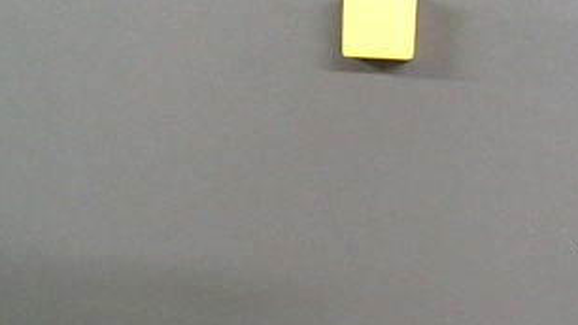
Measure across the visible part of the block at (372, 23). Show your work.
Actual size ≈ 5.4 cm
Endpoints: (341, 22), (419, 25)
Size in pixels = √((419 - 341)² + (25 - 22)²) = 78 px
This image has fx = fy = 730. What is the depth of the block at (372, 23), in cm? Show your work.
Distance = focal length × actual size / size in pixels = 730 × 5.4 / 78 = 50.5 cm
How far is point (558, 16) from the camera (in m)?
0.553
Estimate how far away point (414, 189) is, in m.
0.583
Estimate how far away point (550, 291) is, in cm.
59.4
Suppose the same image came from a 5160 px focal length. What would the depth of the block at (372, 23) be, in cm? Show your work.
Distance = focal length × actual size / size in pixels = 5160 × 5.4 / 78 = 357.2 cm
